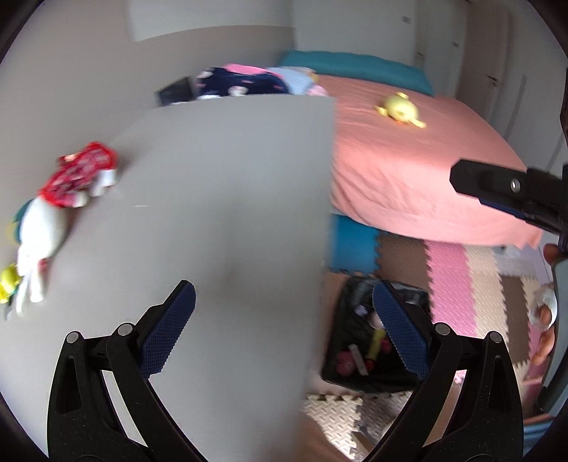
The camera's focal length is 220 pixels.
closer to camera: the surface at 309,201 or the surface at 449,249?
The surface at 309,201.
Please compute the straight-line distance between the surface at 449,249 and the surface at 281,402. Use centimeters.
121.3 cm.
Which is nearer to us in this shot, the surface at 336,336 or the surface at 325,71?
The surface at 336,336.
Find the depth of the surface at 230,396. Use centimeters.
9.6 cm.
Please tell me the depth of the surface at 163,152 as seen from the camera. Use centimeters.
27.1 cm.
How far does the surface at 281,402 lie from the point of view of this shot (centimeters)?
9.4 cm.
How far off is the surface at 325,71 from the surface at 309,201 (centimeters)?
177.3 cm.
